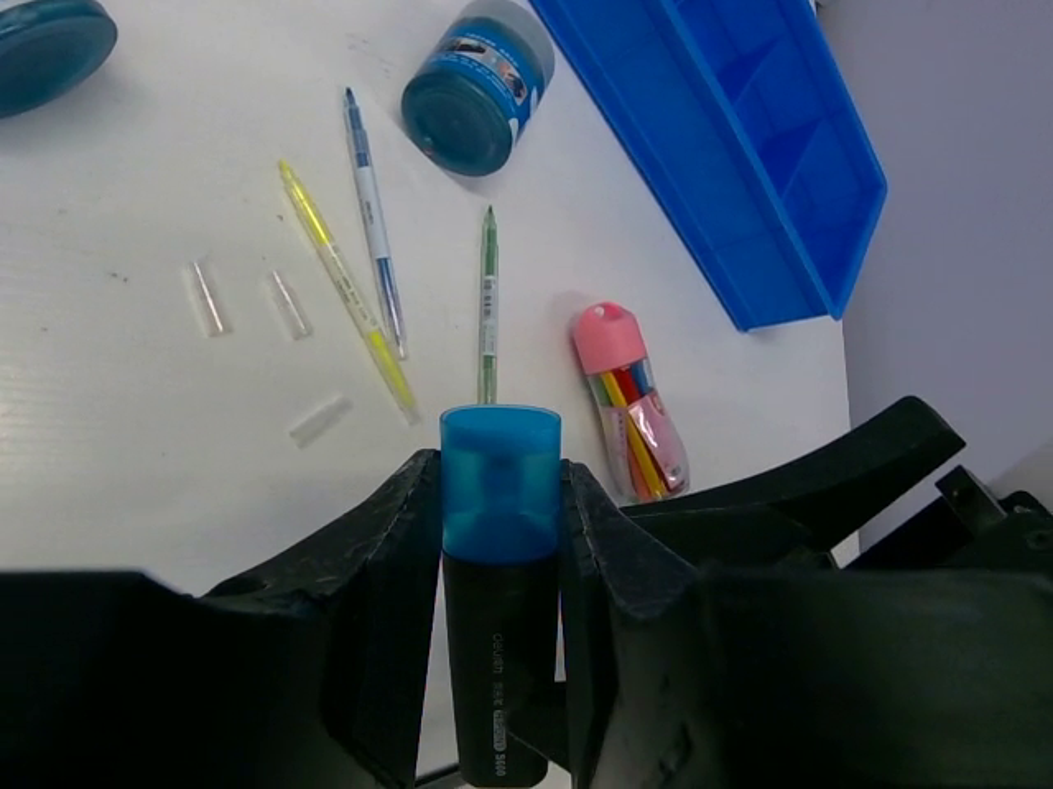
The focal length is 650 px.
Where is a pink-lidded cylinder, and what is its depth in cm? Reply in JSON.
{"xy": [645, 447], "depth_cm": 40.8}
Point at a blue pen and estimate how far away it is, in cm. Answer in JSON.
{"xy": [356, 132], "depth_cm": 33.4}
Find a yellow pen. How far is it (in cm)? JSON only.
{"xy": [301, 201], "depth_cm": 31.3}
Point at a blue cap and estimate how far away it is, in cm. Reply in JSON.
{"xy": [499, 447], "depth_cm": 13.4}
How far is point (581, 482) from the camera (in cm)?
13.3
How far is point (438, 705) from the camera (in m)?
0.063
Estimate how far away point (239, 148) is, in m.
0.299
